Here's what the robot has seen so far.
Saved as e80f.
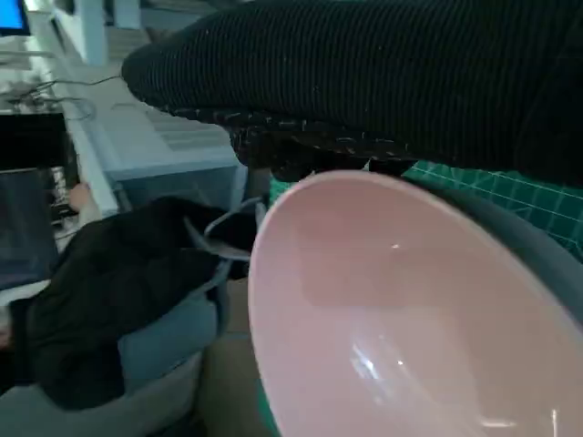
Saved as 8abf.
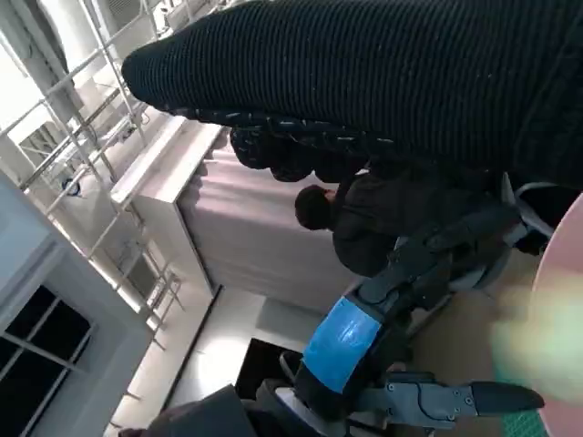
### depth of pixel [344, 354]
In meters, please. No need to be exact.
0.20 m

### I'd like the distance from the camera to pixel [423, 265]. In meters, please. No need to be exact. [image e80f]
0.13 m

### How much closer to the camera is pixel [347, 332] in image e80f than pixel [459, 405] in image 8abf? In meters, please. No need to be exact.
0.04 m

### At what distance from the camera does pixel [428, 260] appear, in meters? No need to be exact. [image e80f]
0.13 m

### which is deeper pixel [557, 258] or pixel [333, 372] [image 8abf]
pixel [557, 258]

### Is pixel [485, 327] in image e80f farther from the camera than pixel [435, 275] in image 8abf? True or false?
false

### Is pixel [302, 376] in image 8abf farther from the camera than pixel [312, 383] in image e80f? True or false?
true

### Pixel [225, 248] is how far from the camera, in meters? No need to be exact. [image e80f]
0.85 m

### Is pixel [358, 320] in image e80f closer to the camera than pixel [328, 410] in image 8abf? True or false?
true

